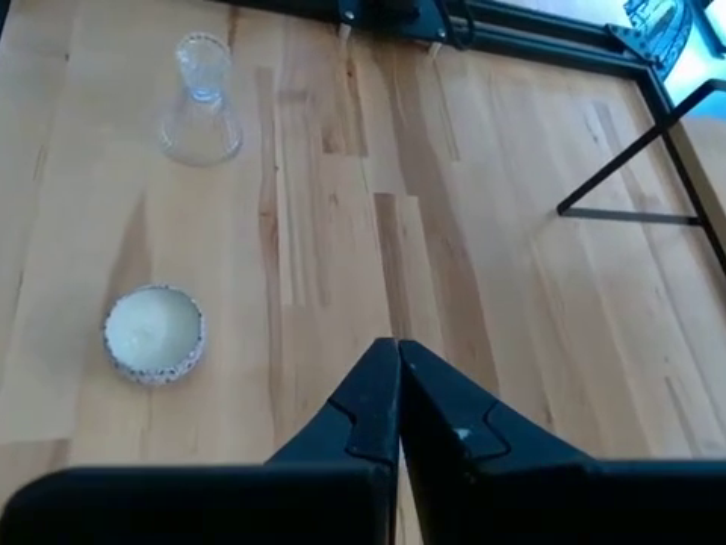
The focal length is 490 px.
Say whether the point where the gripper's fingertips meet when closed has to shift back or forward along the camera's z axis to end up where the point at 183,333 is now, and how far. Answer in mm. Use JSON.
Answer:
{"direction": "forward", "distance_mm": 205}

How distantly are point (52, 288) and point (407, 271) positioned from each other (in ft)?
0.88

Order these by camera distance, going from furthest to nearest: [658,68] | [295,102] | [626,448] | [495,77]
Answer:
[658,68]
[495,77]
[295,102]
[626,448]

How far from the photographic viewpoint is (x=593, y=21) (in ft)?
2.20

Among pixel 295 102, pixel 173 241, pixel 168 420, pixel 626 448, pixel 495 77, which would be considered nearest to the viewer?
pixel 168 420

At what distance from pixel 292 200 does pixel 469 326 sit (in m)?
0.18

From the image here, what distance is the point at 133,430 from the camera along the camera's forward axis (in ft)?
1.01

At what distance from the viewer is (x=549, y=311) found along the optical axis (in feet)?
1.48

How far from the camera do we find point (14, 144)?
367mm

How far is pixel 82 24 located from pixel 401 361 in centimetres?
49.1

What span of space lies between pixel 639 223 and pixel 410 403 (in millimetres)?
546

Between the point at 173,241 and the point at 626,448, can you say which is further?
the point at 626,448

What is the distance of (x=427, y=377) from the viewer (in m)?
0.08

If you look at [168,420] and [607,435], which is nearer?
[168,420]

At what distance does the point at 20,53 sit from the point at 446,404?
0.49 metres

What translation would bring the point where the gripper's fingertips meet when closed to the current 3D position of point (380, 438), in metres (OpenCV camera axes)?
(-0.007, 0.003, -0.046)

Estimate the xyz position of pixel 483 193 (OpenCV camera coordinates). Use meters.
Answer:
(0.119, -0.079, 0.490)

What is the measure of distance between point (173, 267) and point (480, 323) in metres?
0.25

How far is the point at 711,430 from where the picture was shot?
1.467 feet

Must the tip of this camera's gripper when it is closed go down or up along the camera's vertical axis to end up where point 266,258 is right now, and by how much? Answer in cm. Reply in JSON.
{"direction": "up", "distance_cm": 3.0}

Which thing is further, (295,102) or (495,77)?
(495,77)

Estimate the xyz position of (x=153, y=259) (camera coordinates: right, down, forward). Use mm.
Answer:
(-155, -9, 360)

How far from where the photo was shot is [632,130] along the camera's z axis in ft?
2.01

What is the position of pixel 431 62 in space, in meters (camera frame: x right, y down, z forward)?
(0.077, -0.236, 0.554)

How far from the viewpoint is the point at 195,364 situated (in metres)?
0.34

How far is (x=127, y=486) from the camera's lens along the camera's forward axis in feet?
0.11

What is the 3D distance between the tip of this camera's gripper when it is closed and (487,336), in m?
0.33
